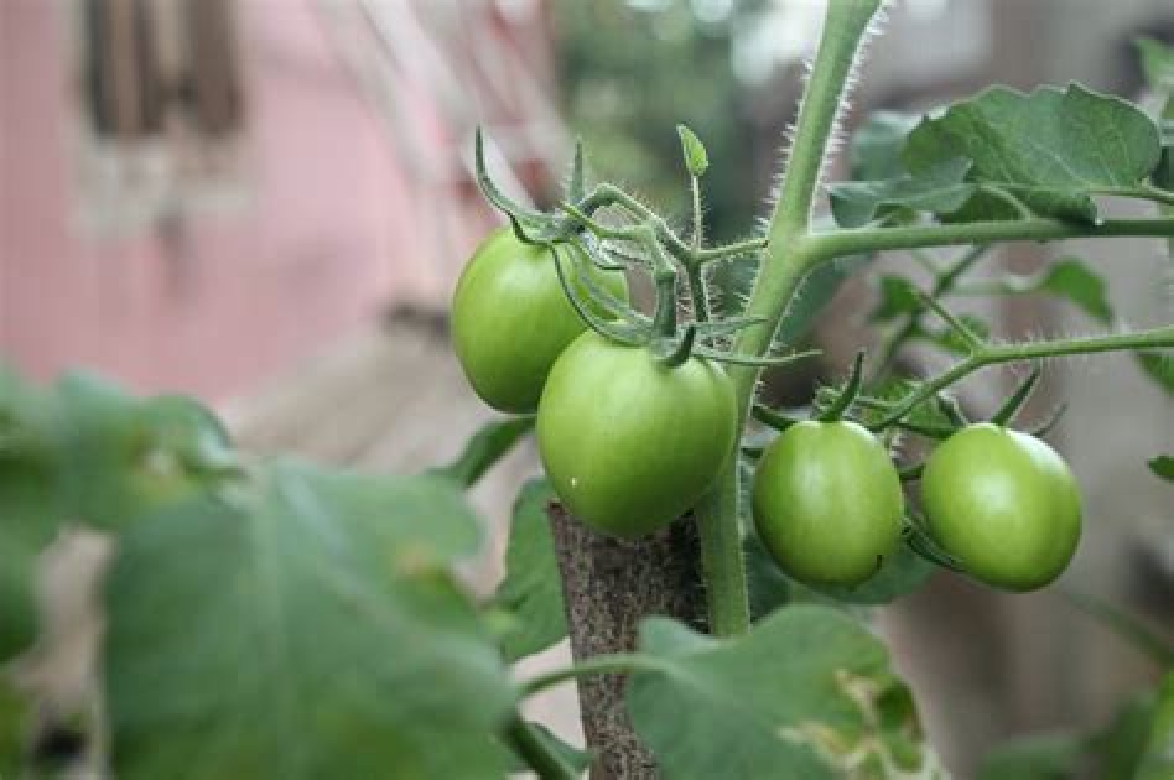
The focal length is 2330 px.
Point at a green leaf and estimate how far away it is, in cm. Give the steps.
Position in the image: (1041, 147)
Endpoints: (910, 139), (1160, 152)
Size in the image = √((1160 − 910)² + (152 − 139)²) = 250 px
Actual size ≈ 6.7 cm
Distance = focal length × actual size / size in the image = 2330 × 6.7 / 250 = 62.4 cm
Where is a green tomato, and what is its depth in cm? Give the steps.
Position in the image: (632, 434)
Endpoints: (538, 422), (731, 446)
Size in the image = √((731 − 538)² + (446 − 422)²) = 194 px
Actual size ≈ 4.4 cm
Distance = focal length × actual size / size in the image = 2330 × 4.4 / 194 = 52.8 cm
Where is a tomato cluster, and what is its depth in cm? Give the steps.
Position in the image: (692, 424)
Endpoints: (454, 340), (1068, 558)
Size in the image = √((1068 − 454)² + (558 − 340)²) = 652 px
Actual size ≈ 15.8 cm
Distance = focal length × actual size / size in the image = 2330 × 15.8 / 652 = 56.5 cm
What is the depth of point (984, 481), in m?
0.57
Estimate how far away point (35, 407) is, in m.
0.42
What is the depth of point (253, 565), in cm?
42.1
